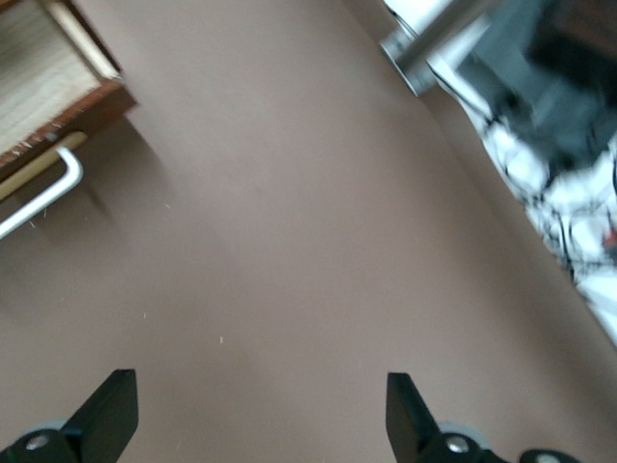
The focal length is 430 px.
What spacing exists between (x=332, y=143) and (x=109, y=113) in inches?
11.43

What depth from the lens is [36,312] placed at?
20.39 inches

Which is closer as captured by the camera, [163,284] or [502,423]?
[163,284]

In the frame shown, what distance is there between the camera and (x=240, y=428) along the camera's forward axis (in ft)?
1.841

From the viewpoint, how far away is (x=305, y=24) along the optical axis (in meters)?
0.583

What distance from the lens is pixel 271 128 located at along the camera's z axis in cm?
57.2

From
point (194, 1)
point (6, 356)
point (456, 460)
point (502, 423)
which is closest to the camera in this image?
point (456, 460)

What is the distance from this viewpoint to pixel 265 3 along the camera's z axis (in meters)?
0.574

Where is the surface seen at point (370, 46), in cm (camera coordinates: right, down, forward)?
(8.6, -26.0, 59.8)

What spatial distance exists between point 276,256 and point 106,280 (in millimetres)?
221

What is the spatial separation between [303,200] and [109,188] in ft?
0.825

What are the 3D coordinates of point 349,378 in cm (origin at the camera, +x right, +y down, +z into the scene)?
(5.5, 20.2, 58.7)

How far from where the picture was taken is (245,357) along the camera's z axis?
0.563 meters

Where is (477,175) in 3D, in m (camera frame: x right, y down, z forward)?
(0.246, -0.082, 0.625)

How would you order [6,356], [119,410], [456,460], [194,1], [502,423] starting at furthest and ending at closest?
[502,423] > [194,1] > [6,356] > [119,410] > [456,460]

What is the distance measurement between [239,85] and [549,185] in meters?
0.438

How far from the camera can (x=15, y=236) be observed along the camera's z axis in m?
0.514

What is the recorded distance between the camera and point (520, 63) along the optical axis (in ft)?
1.756

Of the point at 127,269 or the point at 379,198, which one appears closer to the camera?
the point at 127,269

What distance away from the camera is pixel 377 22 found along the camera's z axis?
1.971 feet

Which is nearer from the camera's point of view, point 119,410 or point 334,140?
point 119,410

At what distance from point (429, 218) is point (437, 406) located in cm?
26.7

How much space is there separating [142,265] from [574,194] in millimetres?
573
